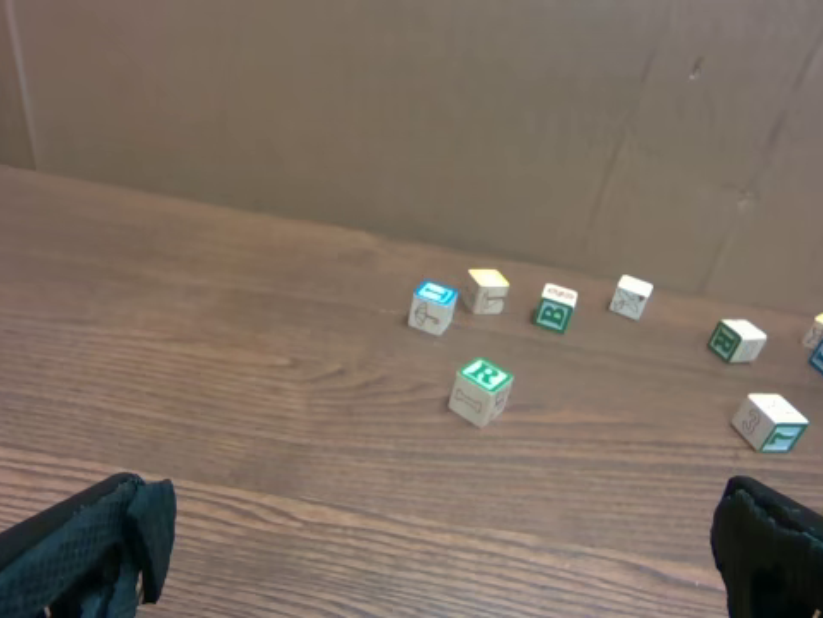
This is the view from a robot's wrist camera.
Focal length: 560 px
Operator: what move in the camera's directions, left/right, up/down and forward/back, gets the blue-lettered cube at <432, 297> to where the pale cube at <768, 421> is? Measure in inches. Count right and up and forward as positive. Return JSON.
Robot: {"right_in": 9.3, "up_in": -3.5, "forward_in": -2.3}
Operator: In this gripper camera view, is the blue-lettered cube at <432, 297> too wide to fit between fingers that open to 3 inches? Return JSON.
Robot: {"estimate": false}
